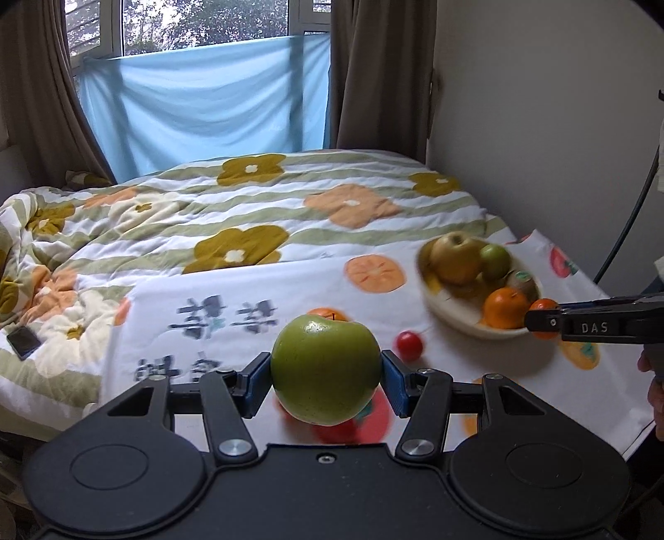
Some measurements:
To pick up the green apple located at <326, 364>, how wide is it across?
0.048m

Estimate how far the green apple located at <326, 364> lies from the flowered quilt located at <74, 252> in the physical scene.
1.053m

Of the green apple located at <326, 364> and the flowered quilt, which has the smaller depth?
The green apple

